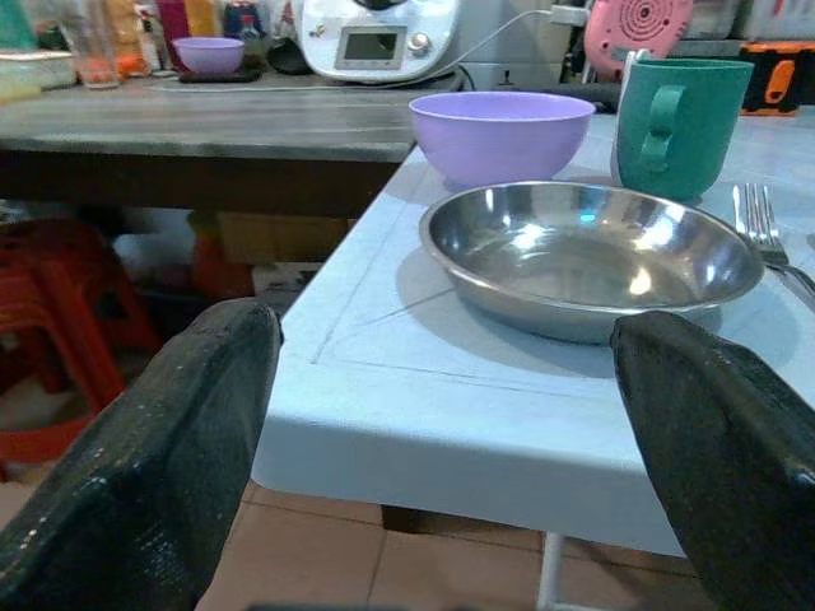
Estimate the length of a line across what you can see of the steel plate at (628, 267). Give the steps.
Real span ≈ 14.1 cm
Endpoints: (425, 247), (759, 281)
Span in the image = sqrt((759 - 425)^2 + (281 - 247)^2) = 336 px
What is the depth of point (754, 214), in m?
0.320
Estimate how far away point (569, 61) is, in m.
0.804
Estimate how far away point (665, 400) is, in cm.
8.3
